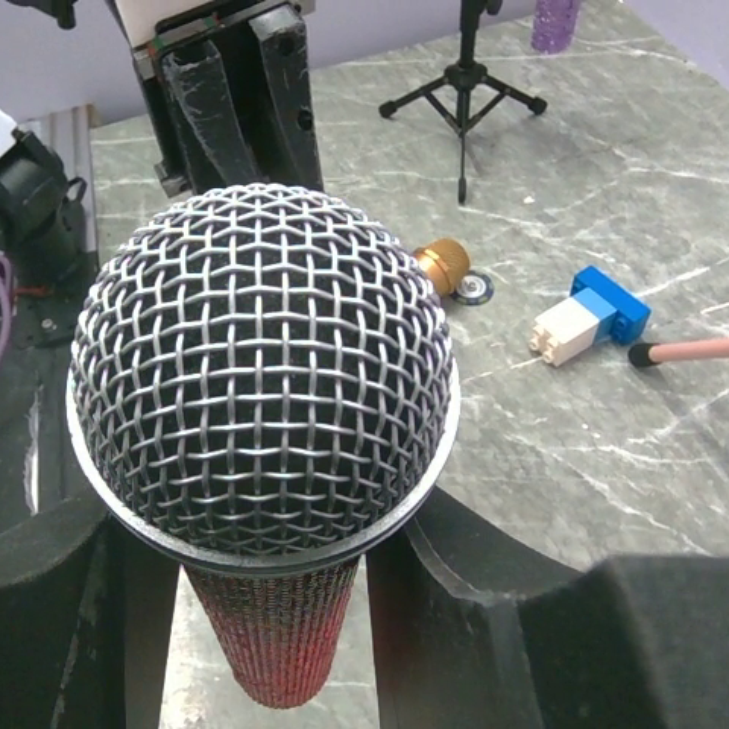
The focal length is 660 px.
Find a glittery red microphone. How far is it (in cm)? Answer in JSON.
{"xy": [263, 375], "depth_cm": 7.4}
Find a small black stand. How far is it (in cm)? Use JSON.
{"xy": [465, 75], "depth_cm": 65.1}
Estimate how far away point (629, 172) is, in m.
0.658
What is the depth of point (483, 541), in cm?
8.3
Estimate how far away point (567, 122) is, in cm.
71.5
